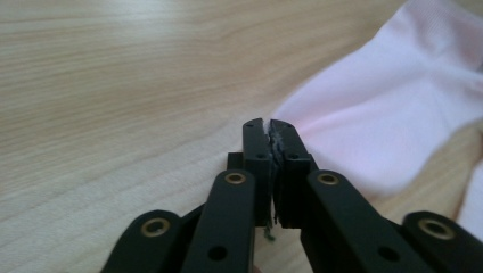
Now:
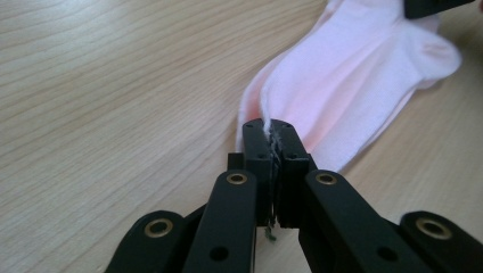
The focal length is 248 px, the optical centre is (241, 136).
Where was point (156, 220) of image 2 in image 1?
on the gripper
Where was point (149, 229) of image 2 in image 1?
on the gripper
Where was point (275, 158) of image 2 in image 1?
on the gripper
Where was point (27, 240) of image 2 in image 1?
out of view
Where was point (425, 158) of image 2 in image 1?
out of view
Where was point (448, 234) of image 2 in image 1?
on the gripper
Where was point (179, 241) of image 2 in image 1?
on the gripper
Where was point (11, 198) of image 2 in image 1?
out of view
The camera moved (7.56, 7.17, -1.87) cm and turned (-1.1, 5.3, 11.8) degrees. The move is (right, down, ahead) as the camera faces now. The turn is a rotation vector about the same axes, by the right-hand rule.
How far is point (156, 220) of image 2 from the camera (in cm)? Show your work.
Match in image 1: it moves with the camera, so can't triangulate
Estimated depth ≈ 6.0 cm
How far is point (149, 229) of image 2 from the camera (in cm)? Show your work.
Match in image 1: it moves with the camera, so can't triangulate
Estimated depth ≈ 5.8 cm
